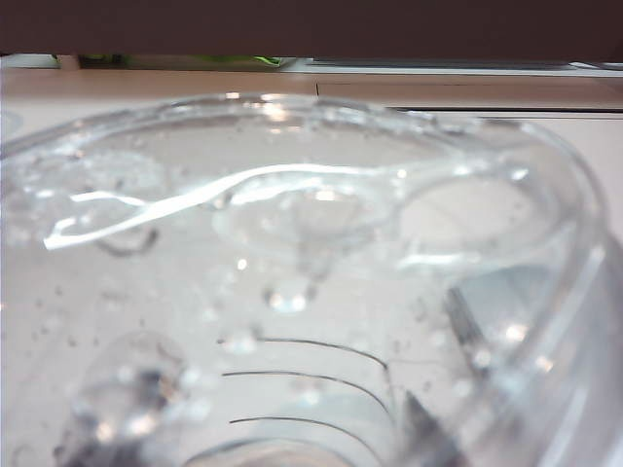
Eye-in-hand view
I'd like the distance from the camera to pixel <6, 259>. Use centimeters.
26.6cm

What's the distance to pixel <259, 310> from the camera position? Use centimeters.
24.3cm

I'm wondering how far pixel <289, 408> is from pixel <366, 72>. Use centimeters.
50.3cm

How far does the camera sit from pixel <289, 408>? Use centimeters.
19.6cm

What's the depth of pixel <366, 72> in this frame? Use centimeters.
59.6cm

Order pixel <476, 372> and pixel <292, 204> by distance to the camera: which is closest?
pixel <476, 372>

